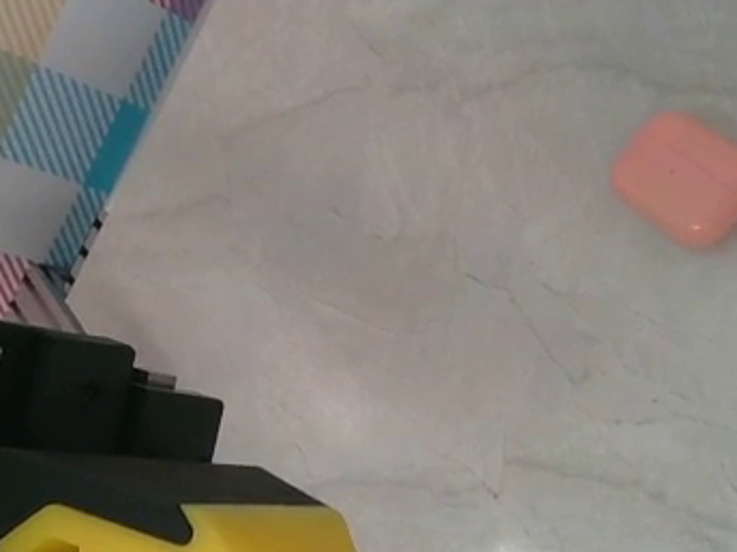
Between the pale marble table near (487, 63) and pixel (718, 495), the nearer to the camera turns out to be pixel (718, 495).
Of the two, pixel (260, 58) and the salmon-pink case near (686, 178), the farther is pixel (260, 58).
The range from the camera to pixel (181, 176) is 0.64 meters.
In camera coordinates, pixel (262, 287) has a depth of 0.55 meters.
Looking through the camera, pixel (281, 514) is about 0.13 meters away.
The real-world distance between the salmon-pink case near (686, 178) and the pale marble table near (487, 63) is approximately 0.15 meters.
